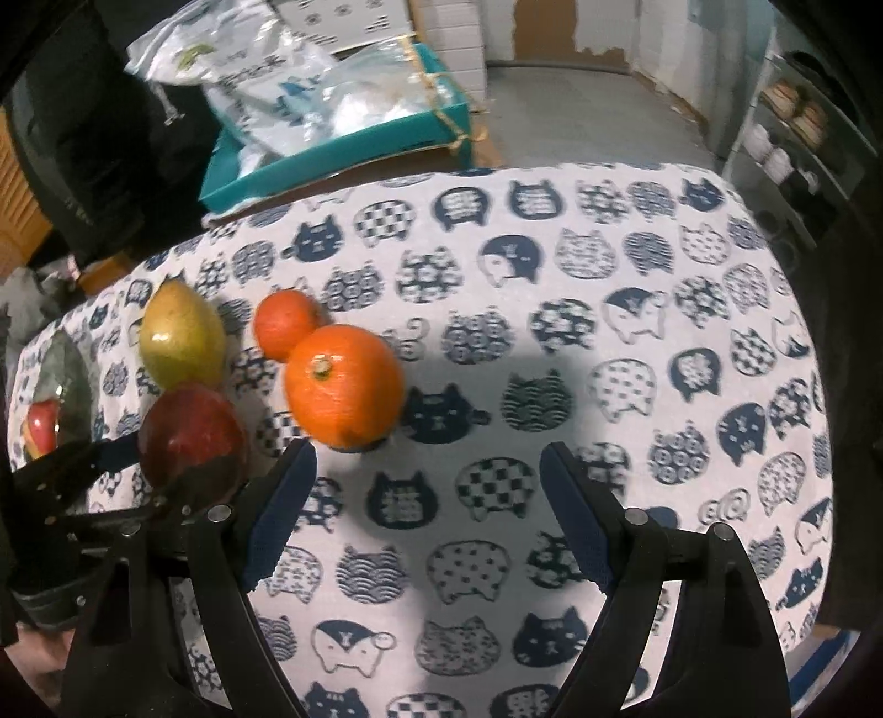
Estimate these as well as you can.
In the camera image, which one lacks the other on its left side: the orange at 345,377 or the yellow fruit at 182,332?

The yellow fruit.

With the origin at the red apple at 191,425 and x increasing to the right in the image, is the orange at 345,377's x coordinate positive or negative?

Positive.

